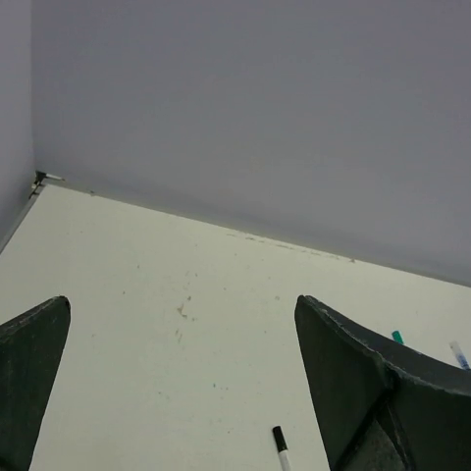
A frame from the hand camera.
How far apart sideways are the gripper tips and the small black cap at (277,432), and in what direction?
Right: 0.100m

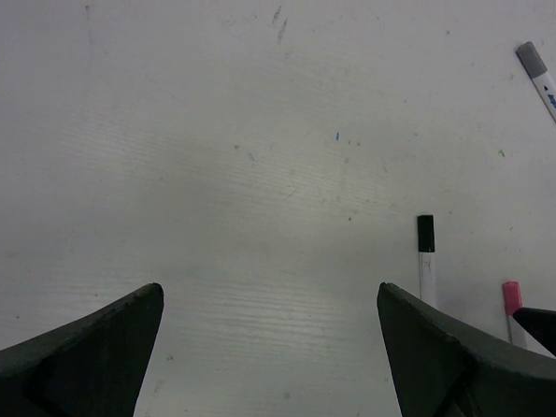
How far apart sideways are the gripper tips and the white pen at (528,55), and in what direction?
Right: 0.218m

